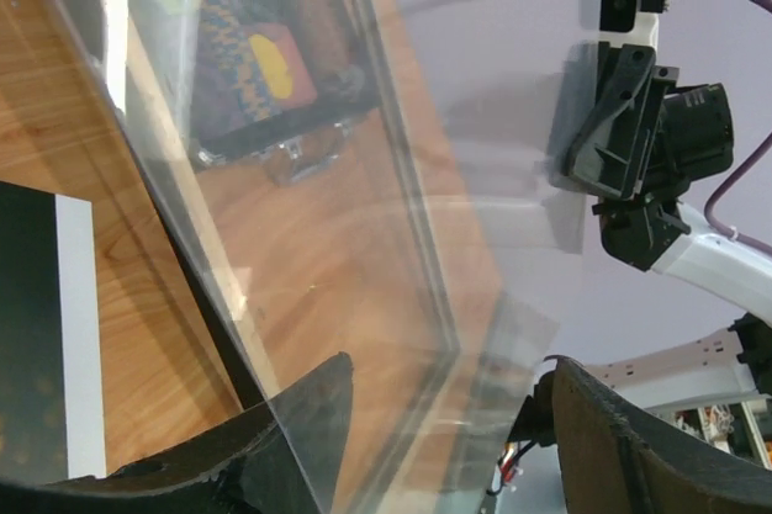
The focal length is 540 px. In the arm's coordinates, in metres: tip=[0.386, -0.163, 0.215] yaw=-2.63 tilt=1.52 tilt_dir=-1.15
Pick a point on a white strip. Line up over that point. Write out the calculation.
White strip: at (77, 255)
Going straight down, the gripper lands at: (40, 452)
Gap right in the picture ≈ -0.023 m (measured in the arm's xy plane; from this camera angle, the point appears right of the landing spot)
Gap up in the picture ≈ 0.088 m
Picture right, in the arm's axes = (cos(yaw), sin(yaw)) = (cos(-2.63), sin(-2.63)) = (-0.872, -0.490)
Picture up, in the arm's axes = (-sin(yaw), cos(yaw)) = (0.490, -0.872)
Move = gap right * picture right + gap up * picture up = -0.023 * (-0.872, -0.490) + 0.088 * (0.490, -0.872) = (0.063, -0.065) m
New position = tip + move = (0.386, -0.163) + (0.063, -0.065) = (0.449, -0.228) m
Distance to move = sqrt(0.063^2 + (-0.065)^2) = 0.091 m
Lined up before moving (within 0.02 m)? 0.091 >= 0.02, so no
